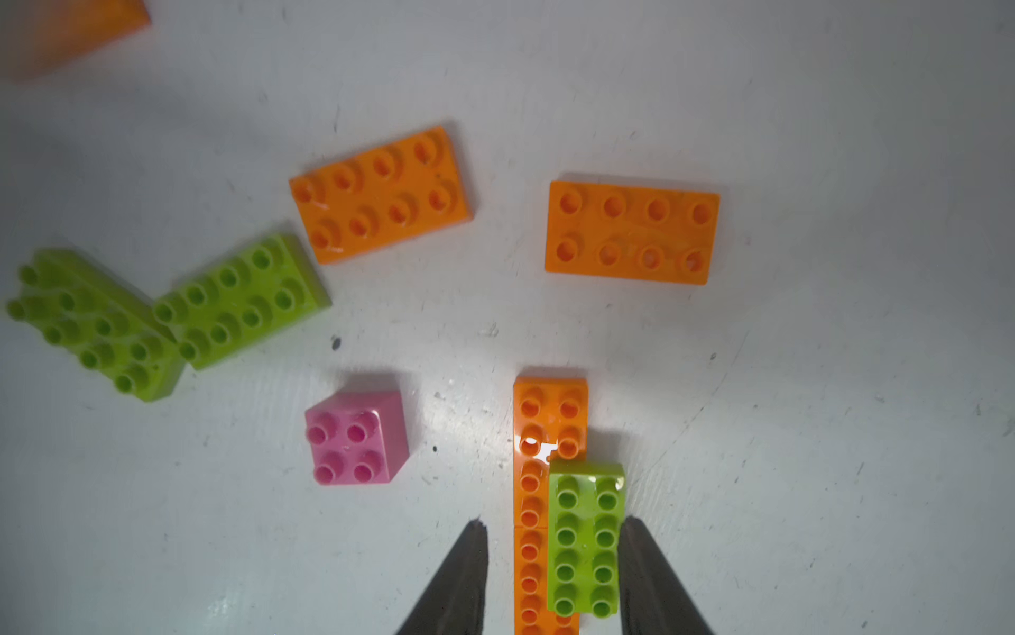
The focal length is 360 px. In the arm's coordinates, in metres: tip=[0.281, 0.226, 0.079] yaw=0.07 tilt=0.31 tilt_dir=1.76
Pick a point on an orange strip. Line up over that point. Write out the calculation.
Orange strip: at (530, 494)
Where the gripper would land: (532, 436)
Offset right in the picture: about -0.001 m
Offset up in the picture: about -0.024 m
Picture right, in the arm's axes = (cos(yaw), sin(yaw)) = (cos(0.07), sin(0.07)) = (0.998, 0.070)
Picture up, in the arm's axes = (-sin(yaw), cos(yaw)) = (-0.070, 0.998)
Move = offset right * picture right + offset up * picture up = -0.001 * (0.998, 0.070) + (-0.024) * (-0.070, 0.998) = (0.001, -0.024) m
Target = tip + move = (0.281, 0.226) + (0.001, -0.024) = (0.282, 0.202) m
Distance to move = sqrt(0.001^2 + (-0.024)^2) = 0.024 m
Lined up already (within 0.02 m)? 0.024 >= 0.02, so no
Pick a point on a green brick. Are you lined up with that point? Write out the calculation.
Green brick: at (586, 538)
Where the gripper would land: (532, 436)
Offset right in the picture: about 0.022 m
Offset up in the picture: about -0.039 m
Picture right, in the arm's axes = (cos(yaw), sin(yaw)) = (cos(0.07), sin(0.07)) = (0.998, 0.070)
Picture up, in the arm's axes = (-sin(yaw), cos(yaw)) = (-0.070, 0.998)
Move = offset right * picture right + offset up * picture up = 0.022 * (0.998, 0.070) + (-0.039) * (-0.070, 0.998) = (0.025, -0.037) m
Target = tip + move = (0.281, 0.226) + (0.025, -0.037) = (0.306, 0.189) m
Distance to move = sqrt(0.025^2 + (-0.037)^2) = 0.045 m
Lined up (within 0.02 m)? 0.045 >= 0.02, so no
